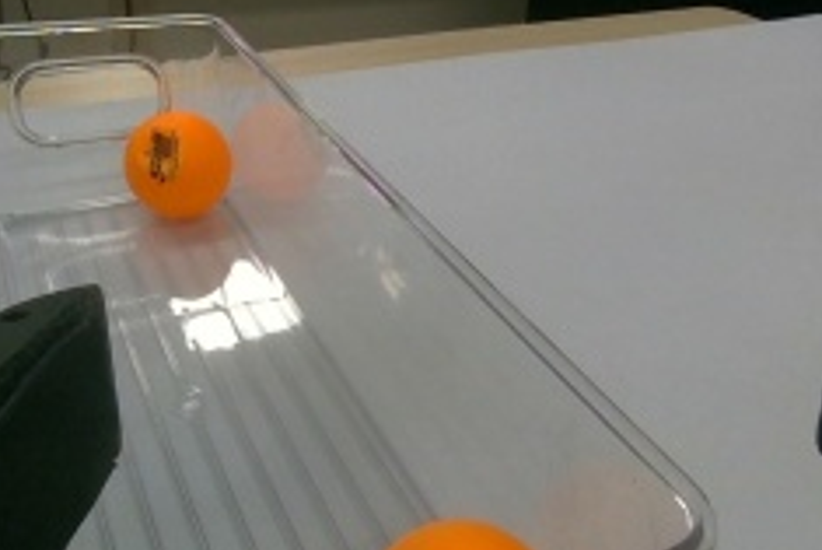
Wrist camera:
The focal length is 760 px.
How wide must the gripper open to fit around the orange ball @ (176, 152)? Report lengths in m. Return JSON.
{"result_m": 0.039}
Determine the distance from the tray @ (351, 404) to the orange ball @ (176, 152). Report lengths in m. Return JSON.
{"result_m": 0.118}
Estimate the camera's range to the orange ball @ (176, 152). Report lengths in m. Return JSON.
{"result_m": 0.279}
